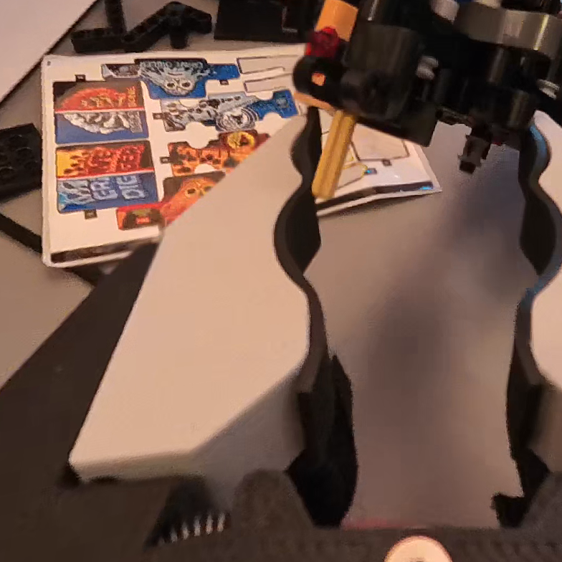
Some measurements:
In terms of depth, which comes first from the camera: point column 239, row 43 or point column 224, row 183? Reply in plain English. Point column 224, row 183.
Check whether the distance from the camera to point column 384, row 484 is below 11 cm. Answer yes or no. no
Give me the depth of point column 16, row 105. Reply in plain English. 26.1 cm, roughly.
distance camera point column 403, row 288
Reply in plain English. Looks like 20.8 cm.
